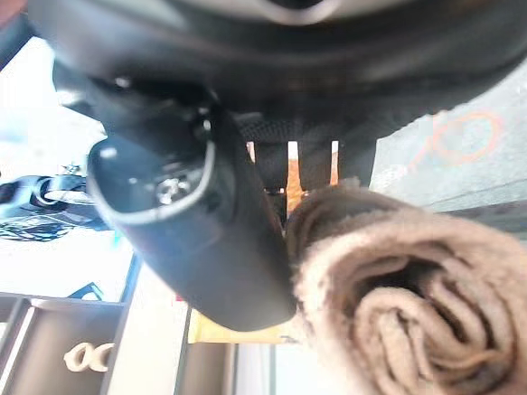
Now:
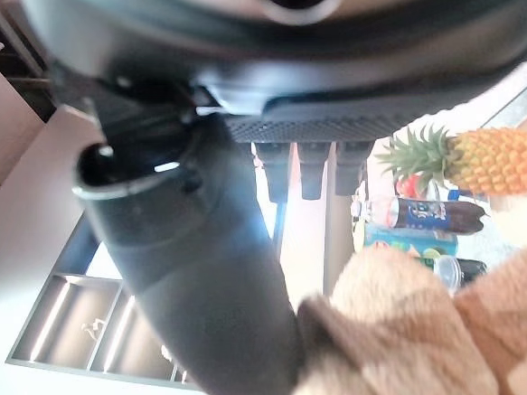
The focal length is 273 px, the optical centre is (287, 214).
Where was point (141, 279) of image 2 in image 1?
moved
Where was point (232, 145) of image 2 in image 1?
moved
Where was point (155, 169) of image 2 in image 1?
moved
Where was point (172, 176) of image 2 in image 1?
moved
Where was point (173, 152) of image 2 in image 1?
moved
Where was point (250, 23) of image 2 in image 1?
on the gripper
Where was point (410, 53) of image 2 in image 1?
on the gripper
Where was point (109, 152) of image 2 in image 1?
on the gripper
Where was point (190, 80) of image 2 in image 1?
on the gripper
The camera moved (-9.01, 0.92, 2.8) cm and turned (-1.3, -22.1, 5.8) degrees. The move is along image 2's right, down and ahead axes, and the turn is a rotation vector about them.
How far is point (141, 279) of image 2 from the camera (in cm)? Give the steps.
In image 1: it moved, so can't triangulate
Depth ≈ 6.6 cm
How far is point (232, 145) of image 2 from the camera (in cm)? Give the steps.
In image 1: it moved, so can't triangulate
Depth ≈ 6.3 cm
